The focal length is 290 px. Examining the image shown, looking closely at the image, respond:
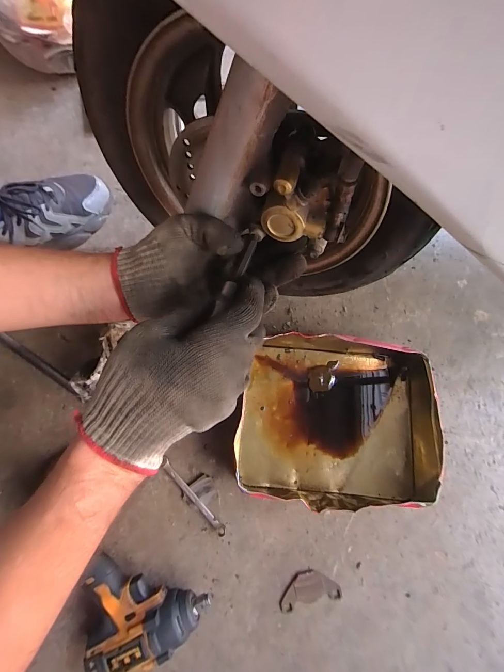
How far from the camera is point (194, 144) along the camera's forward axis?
0.264 m

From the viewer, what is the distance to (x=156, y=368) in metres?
0.181

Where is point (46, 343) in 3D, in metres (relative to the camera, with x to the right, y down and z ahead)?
(-0.336, 0.012, 0.479)

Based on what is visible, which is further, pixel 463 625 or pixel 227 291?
pixel 463 625

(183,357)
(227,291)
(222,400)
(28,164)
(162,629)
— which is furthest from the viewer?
(28,164)

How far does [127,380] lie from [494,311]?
58.4 cm

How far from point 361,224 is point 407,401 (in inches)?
11.51

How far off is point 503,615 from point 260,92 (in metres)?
0.670

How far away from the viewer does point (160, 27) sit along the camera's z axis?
0.214 metres

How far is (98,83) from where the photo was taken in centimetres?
26.8

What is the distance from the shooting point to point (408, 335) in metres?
0.484

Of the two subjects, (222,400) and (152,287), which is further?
(152,287)

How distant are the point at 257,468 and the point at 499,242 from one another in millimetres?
411

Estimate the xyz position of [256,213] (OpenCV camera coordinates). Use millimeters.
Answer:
(4, -112, 268)

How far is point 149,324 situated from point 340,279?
0.857 feet

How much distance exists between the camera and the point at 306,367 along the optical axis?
1.524ft

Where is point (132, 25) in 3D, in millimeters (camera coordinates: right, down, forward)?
(-91, -238, 224)

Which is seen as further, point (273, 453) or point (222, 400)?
point (273, 453)

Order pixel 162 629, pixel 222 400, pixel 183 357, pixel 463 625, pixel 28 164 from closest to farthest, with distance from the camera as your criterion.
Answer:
pixel 183 357 → pixel 222 400 → pixel 162 629 → pixel 463 625 → pixel 28 164

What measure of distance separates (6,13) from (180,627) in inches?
38.90

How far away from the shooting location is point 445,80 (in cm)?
6.6

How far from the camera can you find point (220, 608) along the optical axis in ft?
1.328

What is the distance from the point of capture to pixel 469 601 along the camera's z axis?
40.8 centimetres
